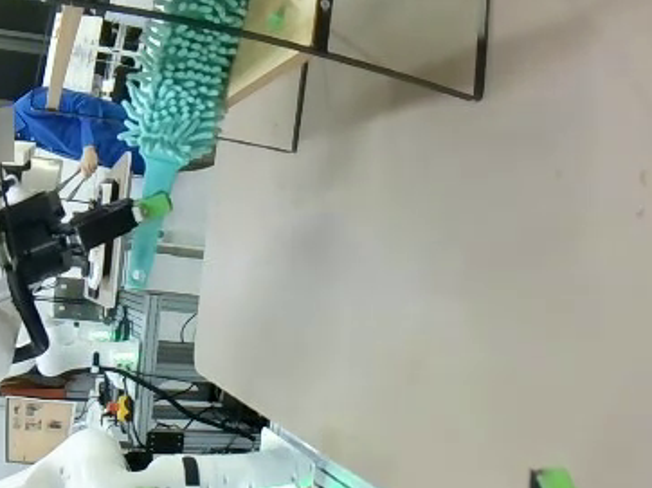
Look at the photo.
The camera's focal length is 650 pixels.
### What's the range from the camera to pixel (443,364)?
54.2cm.

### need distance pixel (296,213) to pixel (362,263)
20.6cm.

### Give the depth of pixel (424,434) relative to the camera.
55.2cm.

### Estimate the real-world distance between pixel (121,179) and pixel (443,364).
202.5cm.

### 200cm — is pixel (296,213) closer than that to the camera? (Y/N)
Y.

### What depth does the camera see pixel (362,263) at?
69.4cm.

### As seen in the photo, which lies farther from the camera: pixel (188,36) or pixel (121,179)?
Pixel (121,179).

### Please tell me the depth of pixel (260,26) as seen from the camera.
58.3cm.

